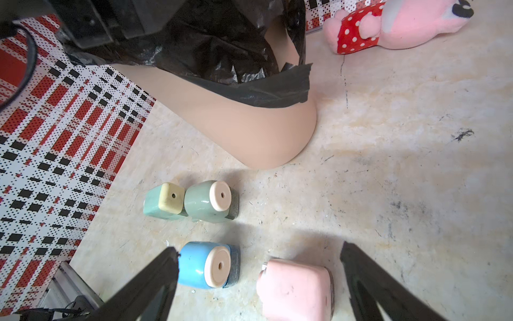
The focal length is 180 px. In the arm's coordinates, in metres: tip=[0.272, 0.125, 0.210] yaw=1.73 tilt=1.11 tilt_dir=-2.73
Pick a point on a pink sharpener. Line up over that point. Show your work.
Pink sharpener: pixel (294, 288)
Going straight down, the gripper lands at: (313, 272)
Gap right in the picture ≈ -0.022 m
Gap up in the picture ≈ -0.014 m
Picture right, in the arm's axes = (cos(yaw), sin(yaw)) = (cos(1.73), sin(1.73)) = (-0.159, 0.987)
Picture up, in the arm's axes = (-sin(yaw), cos(yaw)) = (-0.987, -0.159)
Move = gap right · picture right + gap up · picture up = -0.022 · (-0.159, 0.987) + (-0.014) · (-0.987, -0.159) = (0.017, -0.019) m
Target = tip + move = (0.272, 0.125) + (0.017, -0.019) = (0.289, 0.106) m
Length of the move = √(0.017² + (-0.019)²) = 0.025 m
Lined up to begin with (within 0.02 m)? 0.025 ≥ 0.02, so no
